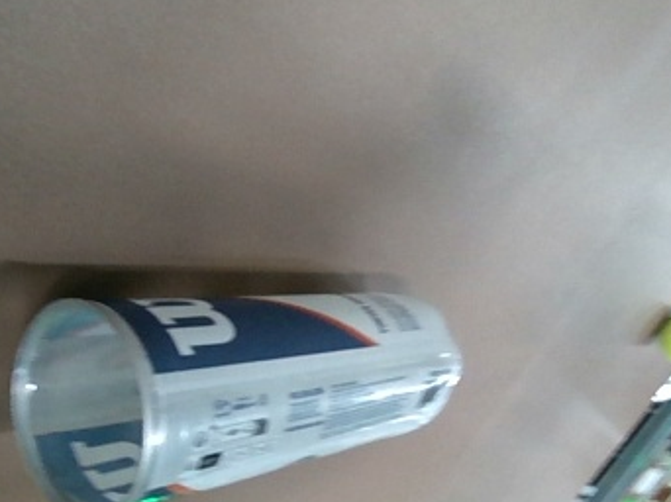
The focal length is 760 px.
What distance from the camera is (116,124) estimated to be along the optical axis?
24.6 centimetres

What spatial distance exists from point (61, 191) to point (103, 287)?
0.153 feet

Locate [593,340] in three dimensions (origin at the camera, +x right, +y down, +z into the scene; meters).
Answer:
(0.278, 0.097, 0.817)

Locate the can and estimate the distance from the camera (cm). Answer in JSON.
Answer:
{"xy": [256, 395], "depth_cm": 26.2}

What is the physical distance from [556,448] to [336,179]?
0.80m

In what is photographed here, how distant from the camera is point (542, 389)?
0.79 metres

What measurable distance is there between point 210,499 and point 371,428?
0.458ft

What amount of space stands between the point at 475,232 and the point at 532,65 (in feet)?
0.35

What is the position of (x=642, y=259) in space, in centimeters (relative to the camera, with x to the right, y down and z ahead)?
(31.1, 1.0, 77.5)

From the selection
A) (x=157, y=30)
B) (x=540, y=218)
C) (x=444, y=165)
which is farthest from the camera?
(x=540, y=218)

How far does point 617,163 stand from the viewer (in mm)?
575

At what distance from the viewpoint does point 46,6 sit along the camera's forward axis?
0.21 metres

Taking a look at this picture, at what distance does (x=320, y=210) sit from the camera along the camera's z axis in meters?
0.35

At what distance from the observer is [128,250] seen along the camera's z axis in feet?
0.91

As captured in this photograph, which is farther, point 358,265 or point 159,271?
point 358,265

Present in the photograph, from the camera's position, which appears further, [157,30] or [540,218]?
[540,218]

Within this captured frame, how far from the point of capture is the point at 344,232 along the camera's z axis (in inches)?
14.59

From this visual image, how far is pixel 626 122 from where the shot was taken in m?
0.54
